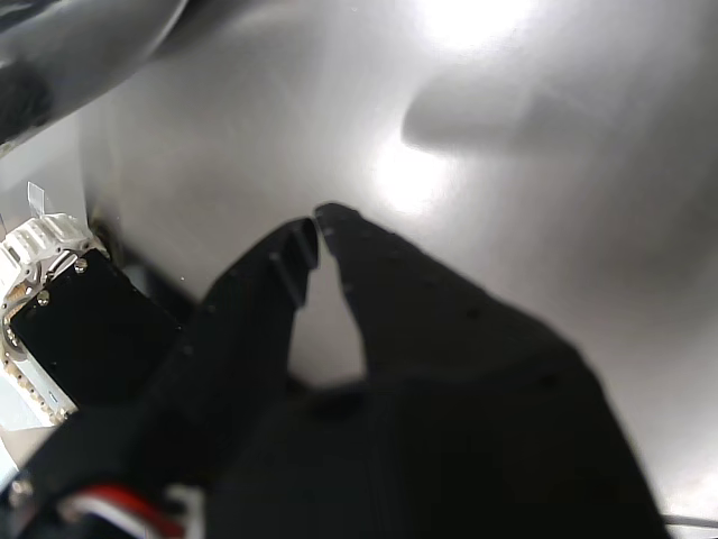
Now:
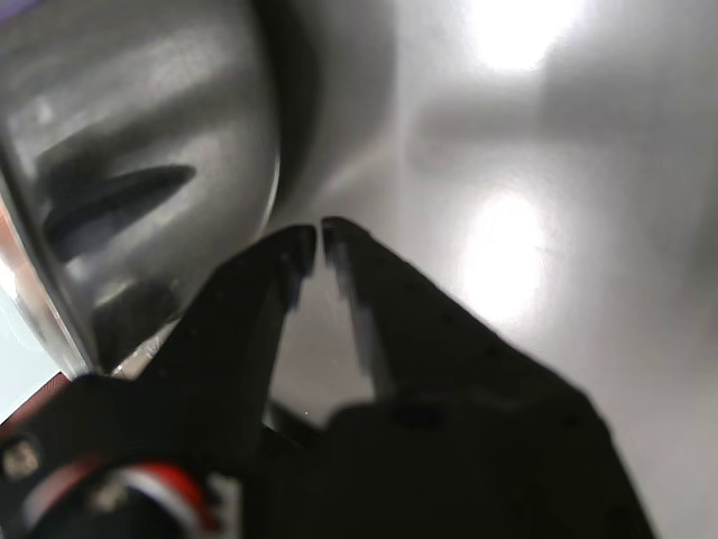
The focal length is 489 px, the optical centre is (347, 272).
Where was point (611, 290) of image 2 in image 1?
[577, 133]
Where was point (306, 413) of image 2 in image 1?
[182, 279]
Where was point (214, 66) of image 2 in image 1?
out of view
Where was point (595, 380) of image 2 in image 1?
[538, 250]
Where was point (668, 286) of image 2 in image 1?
[646, 142]
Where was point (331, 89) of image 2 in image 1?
out of view
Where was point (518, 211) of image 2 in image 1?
[475, 22]
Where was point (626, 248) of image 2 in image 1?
[601, 85]
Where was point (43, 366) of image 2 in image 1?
out of view
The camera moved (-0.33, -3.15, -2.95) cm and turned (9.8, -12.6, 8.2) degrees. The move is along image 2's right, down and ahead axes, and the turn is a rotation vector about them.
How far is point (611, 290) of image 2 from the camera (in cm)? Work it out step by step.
In image 1: (577, 133)
Lens distortion: too large to triangulate
Depth by eye ≈ 12.4 cm
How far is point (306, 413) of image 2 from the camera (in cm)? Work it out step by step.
In image 1: (182, 279)
Lens distortion: too large to triangulate
Depth by eye ≈ 29.0 cm
